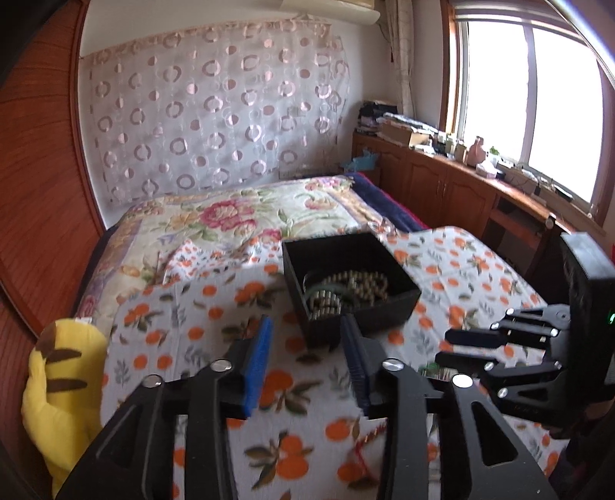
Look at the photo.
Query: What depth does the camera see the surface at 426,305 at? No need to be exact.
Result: 0.29 metres.
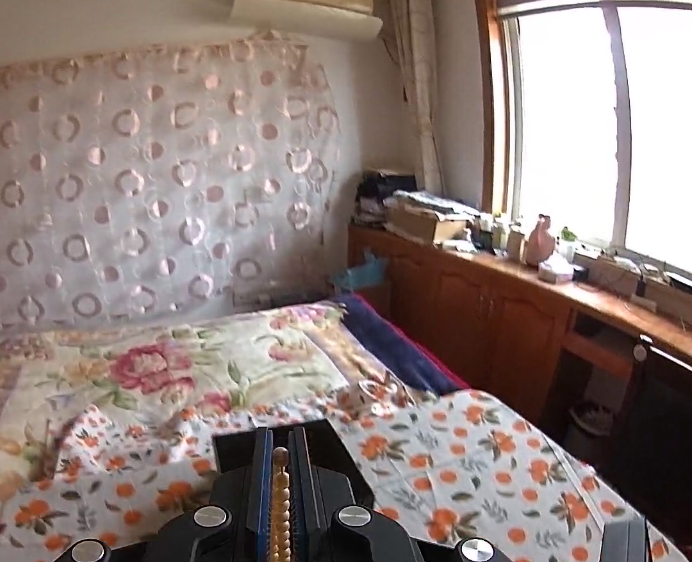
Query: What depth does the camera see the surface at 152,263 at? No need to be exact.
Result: 1.94 metres.
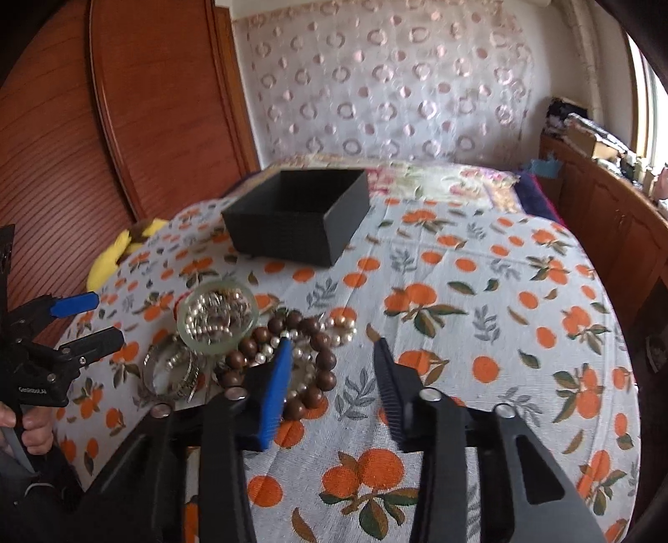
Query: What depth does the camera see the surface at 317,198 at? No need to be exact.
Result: 0.33 metres.
